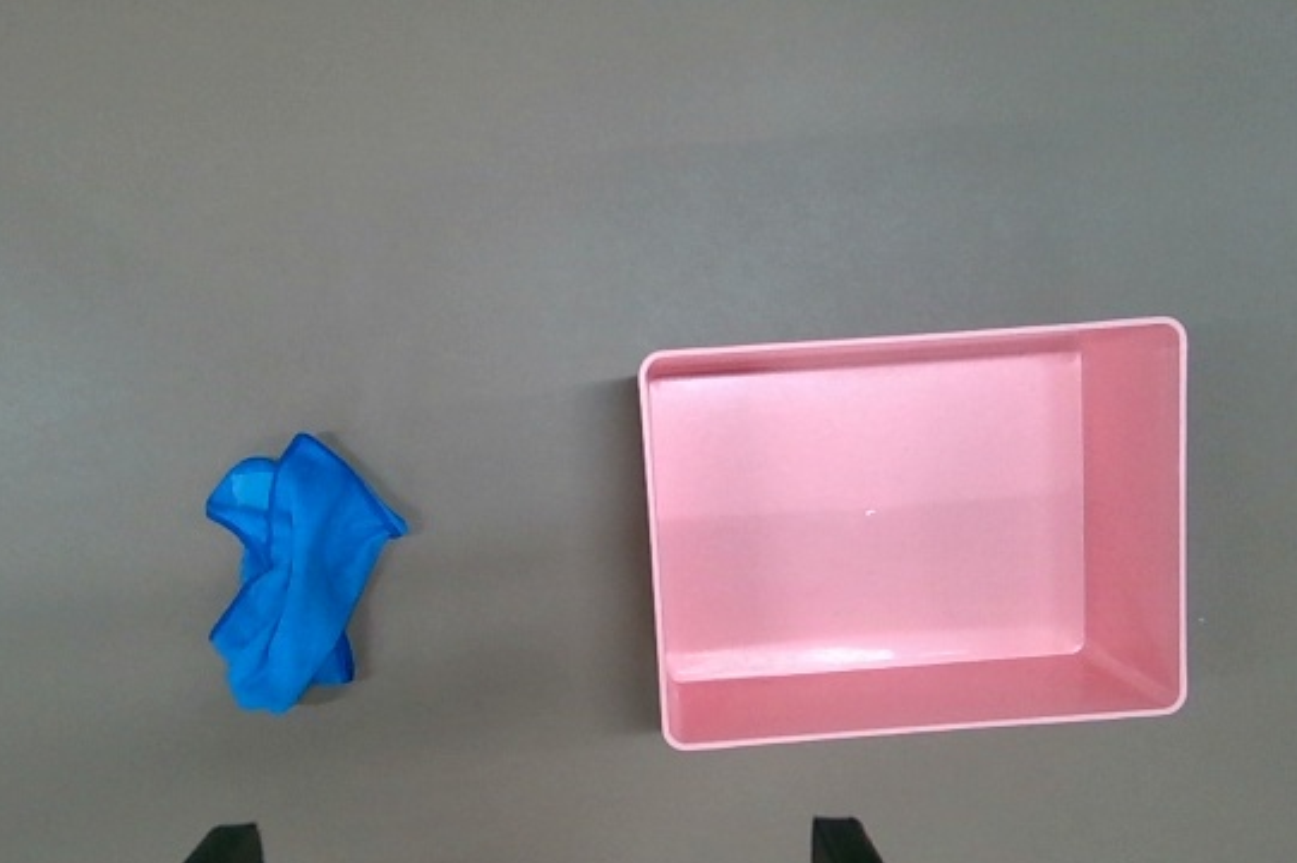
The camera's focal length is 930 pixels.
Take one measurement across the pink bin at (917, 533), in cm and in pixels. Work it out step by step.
Real size ≈ 32.7 cm
Opposite edges: (653, 551), (1182, 516)
Size in the image = √((1182 − 653)² + (551 − 516)²) = 530 px
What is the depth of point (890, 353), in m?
0.61
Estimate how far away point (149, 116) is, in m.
0.61
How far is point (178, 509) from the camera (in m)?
0.64
